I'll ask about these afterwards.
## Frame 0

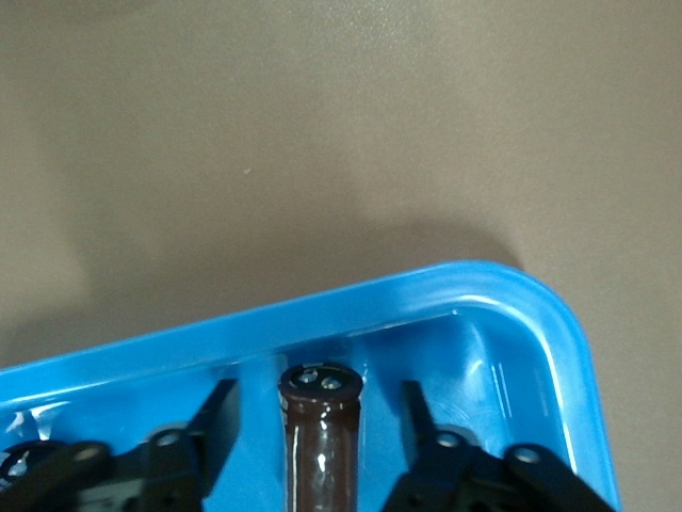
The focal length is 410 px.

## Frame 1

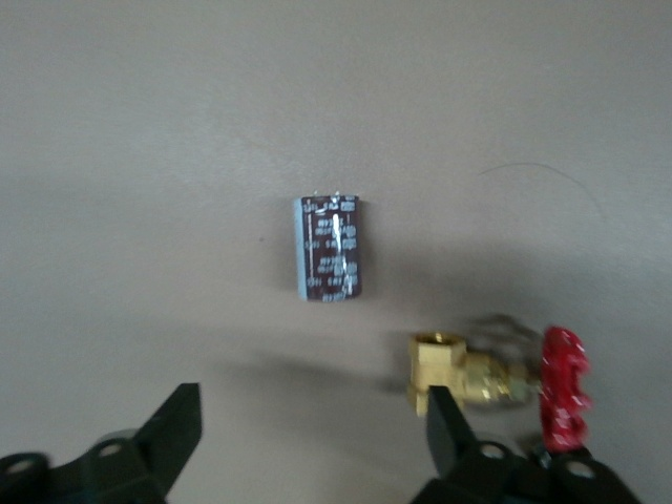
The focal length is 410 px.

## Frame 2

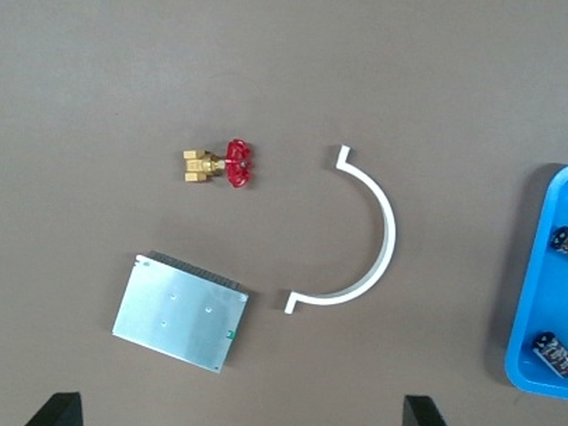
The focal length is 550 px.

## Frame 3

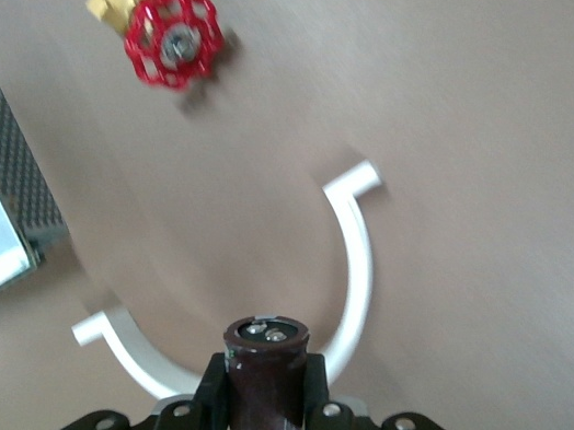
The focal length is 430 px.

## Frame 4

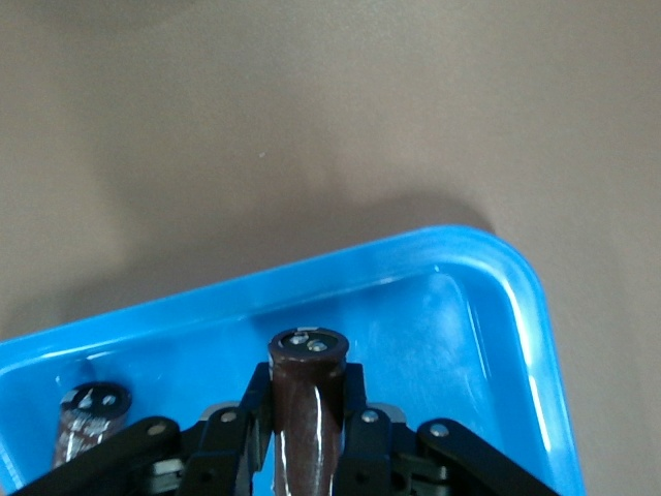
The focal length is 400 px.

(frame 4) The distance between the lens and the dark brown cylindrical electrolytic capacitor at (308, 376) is 5.3 inches.
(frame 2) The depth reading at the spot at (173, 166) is 24.4 inches.
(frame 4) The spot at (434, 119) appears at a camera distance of 6.4 inches.
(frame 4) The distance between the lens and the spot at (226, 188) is 7.1 inches.
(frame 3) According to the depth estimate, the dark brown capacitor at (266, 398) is 5.2 inches from the camera.
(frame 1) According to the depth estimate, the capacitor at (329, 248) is 7.1 inches from the camera.
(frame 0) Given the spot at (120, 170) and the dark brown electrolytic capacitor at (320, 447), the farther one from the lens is the spot at (120, 170).
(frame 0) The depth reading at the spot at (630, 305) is 5.7 inches.
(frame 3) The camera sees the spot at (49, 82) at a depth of 10.5 inches.
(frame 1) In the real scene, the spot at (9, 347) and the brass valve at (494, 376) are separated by 9.9 inches, point to point.
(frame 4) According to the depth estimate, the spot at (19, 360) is 6.7 inches from the camera.
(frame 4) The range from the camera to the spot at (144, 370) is 7.9 inches.
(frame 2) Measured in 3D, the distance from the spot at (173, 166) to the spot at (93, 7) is 7.7 inches.
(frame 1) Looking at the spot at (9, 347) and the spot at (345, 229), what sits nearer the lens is the spot at (345, 229).
